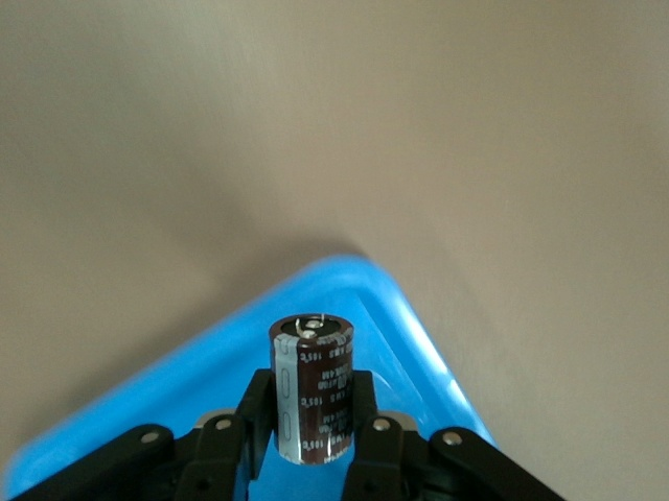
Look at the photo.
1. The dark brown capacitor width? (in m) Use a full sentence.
Side to side, the width of the dark brown capacitor is about 0.026 metres.
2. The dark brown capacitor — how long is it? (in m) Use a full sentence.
Physically, the dark brown capacitor is about 0.052 metres in length.
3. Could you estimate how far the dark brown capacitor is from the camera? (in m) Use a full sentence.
The scene depth at the dark brown capacitor is 0.133 metres.
